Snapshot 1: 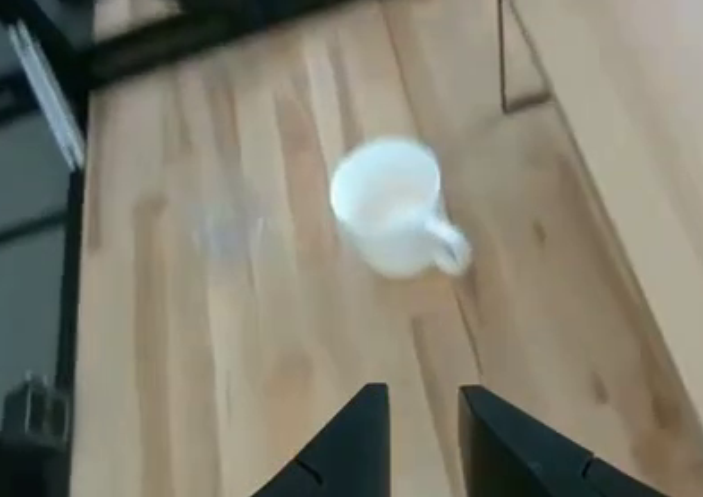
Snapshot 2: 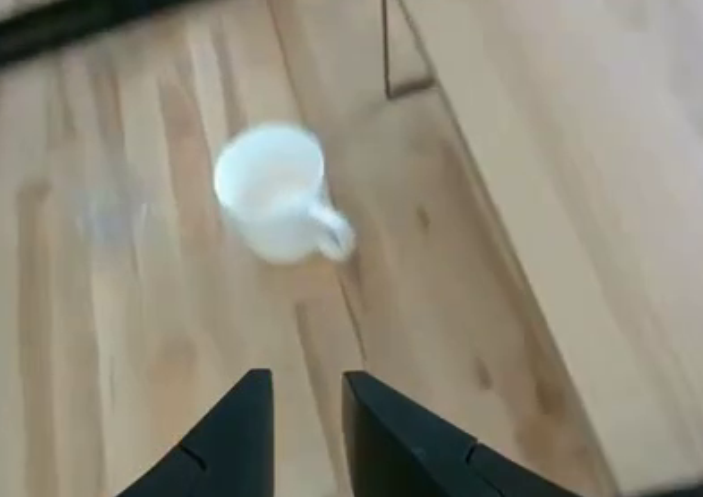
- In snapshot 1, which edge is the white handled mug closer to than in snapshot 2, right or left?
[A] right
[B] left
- [A] right
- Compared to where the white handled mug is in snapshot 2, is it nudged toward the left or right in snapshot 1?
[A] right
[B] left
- [A] right
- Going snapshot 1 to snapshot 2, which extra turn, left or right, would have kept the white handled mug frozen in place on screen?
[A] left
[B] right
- [A] left
